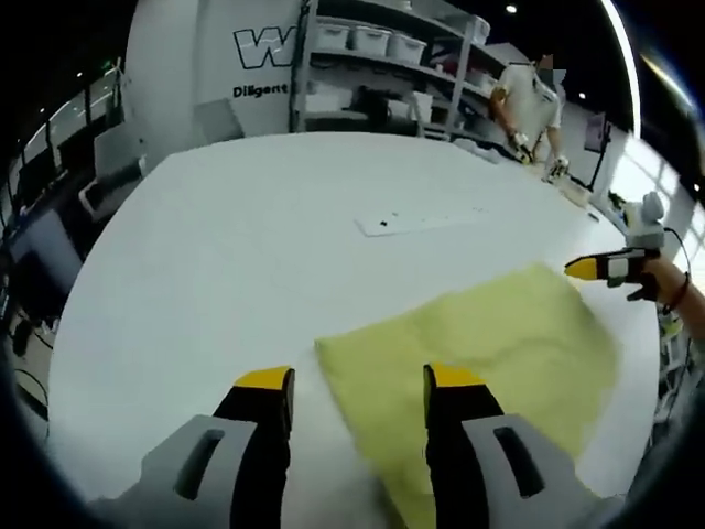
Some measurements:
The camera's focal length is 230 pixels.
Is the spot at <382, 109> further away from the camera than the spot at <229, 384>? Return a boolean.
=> True
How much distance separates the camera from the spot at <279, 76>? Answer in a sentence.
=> The z-distance from the camera to the spot at <279, 76> is 1.62 m.
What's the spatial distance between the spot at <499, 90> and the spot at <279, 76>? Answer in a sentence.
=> Between the spot at <499, 90> and the spot at <279, 76>, the distance is 1.92 m.
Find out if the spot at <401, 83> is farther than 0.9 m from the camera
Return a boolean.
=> True
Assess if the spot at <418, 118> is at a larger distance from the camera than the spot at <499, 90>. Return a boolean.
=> True
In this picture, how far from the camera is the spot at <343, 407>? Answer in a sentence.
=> The z-distance from the camera to the spot at <343, 407> is 0.14 m.
